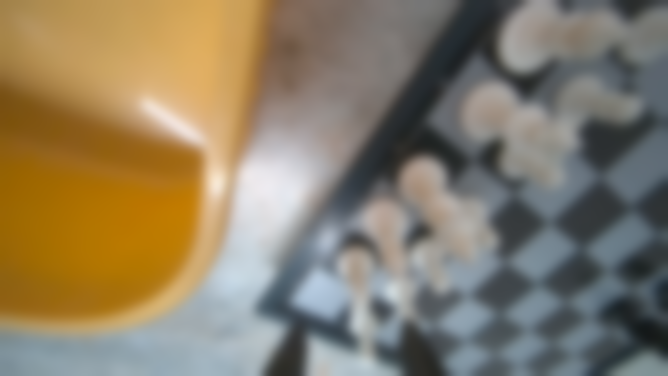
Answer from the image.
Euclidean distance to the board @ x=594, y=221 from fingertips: 13.0 cm
